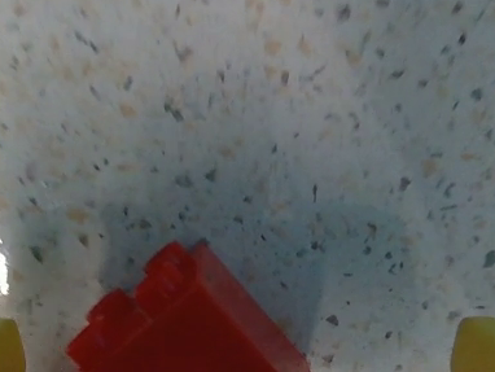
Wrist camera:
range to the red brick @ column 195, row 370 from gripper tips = 0.010 meters
